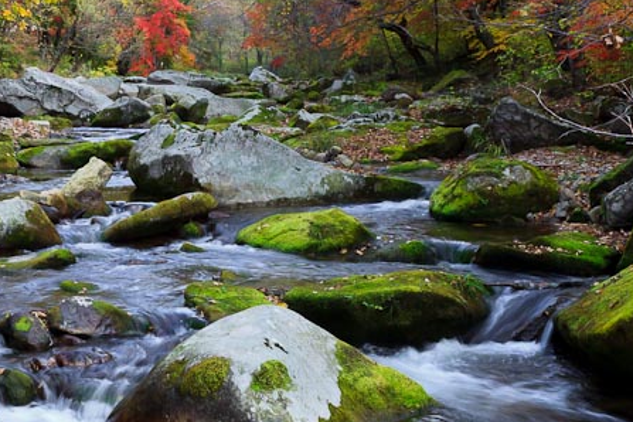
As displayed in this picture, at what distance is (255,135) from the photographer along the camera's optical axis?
13724 millimetres

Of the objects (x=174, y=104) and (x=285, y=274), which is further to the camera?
(x=174, y=104)

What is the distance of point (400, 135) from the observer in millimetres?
18452

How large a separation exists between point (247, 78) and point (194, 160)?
24235mm

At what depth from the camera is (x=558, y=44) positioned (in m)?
17.8

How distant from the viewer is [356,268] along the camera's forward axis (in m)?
9.82

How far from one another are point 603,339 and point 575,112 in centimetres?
1056

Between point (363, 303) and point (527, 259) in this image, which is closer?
point (363, 303)

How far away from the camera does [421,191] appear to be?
13759 mm

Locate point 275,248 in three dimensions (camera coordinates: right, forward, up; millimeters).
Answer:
(-538, 10591, -481)

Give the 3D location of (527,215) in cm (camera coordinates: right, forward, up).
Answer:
(283, 1214, -10)

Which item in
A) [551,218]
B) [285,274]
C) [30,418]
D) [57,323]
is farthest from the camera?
[551,218]

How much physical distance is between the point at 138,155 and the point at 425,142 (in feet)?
20.0

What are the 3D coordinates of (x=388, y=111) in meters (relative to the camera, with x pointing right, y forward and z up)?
(1.70, 21.57, 2.45)

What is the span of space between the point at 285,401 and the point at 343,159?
11411mm

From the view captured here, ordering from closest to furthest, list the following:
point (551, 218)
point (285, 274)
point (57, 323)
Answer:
point (57, 323)
point (285, 274)
point (551, 218)

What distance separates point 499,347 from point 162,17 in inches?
1335

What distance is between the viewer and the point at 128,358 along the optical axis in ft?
22.7

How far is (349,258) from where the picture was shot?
1025 centimetres

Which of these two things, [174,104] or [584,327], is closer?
[584,327]

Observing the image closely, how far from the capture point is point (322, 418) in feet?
18.5

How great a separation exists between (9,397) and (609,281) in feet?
17.5

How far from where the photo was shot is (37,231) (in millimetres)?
10302
